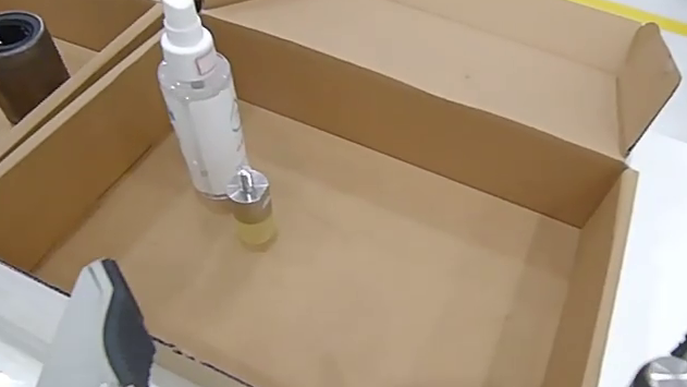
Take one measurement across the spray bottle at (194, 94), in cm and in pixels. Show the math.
True size ≈ 4.1 cm
Opposite edges: (166, 104), (233, 81)
Size in pixels = √((233 − 166)² + (104 − 81)²) = 71 px
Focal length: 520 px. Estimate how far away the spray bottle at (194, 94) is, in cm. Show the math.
Depth = focal length × true size / size in pixels = 520 × 4.1 / 71 = 30.0 cm
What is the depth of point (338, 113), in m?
0.393
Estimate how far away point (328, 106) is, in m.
0.392
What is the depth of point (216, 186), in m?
0.352
